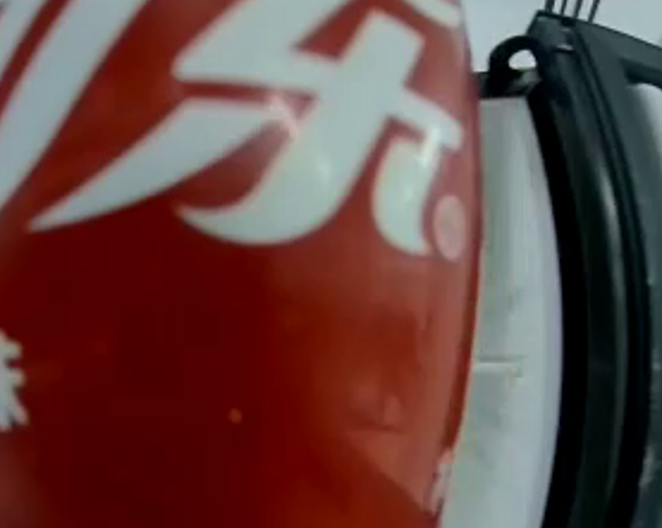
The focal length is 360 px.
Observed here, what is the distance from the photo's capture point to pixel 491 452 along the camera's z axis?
0.907 feet

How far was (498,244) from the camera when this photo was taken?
0.293 m

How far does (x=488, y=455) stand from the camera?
0.281m

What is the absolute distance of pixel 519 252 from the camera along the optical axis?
244 mm

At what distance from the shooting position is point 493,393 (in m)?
0.286
